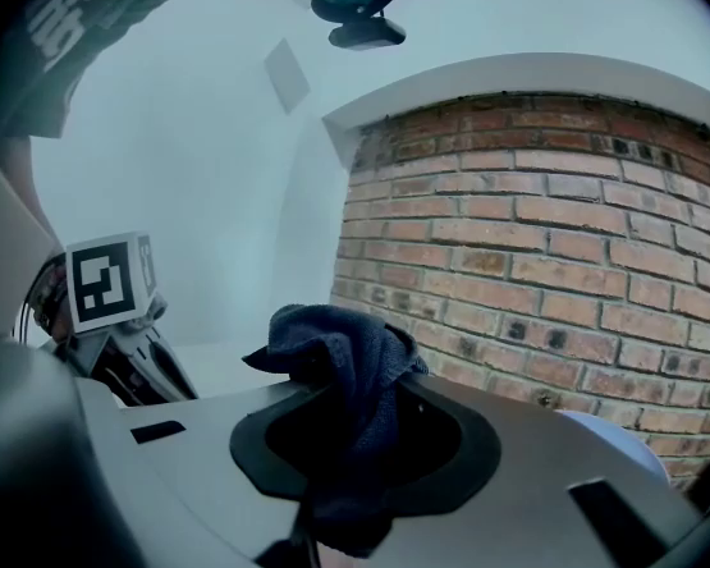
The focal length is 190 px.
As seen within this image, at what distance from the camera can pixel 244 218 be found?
43.2 centimetres

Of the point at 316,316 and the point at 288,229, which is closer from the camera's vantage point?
the point at 316,316

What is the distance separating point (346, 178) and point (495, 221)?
0.47 metres

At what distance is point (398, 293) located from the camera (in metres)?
0.46

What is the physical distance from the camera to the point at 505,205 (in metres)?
0.31

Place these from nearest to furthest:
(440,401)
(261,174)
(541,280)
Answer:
1. (440,401)
2. (541,280)
3. (261,174)

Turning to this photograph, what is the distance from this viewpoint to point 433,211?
41.2cm

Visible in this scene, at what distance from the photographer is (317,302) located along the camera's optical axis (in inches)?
23.62

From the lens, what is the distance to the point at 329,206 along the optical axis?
22.42 inches

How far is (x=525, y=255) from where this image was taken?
0.939 ft

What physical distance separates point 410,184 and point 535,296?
382mm

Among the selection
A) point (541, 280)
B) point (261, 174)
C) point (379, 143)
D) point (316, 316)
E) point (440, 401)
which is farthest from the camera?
point (379, 143)

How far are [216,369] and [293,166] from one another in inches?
20.63

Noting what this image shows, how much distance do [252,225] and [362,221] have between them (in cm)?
30.2

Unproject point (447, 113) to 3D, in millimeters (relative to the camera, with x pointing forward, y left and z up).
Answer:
(375, -241, 453)

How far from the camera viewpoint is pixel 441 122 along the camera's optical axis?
387mm

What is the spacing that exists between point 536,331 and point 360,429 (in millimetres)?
372

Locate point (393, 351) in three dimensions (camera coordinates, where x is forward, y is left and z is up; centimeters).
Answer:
(9.9, -2.0, -3.6)

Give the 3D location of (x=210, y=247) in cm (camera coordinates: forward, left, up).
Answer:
(38.8, 33.7, 8.3)

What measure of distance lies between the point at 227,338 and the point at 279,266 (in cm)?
23.2

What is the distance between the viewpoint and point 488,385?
313 mm

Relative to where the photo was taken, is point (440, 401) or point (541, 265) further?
point (541, 265)
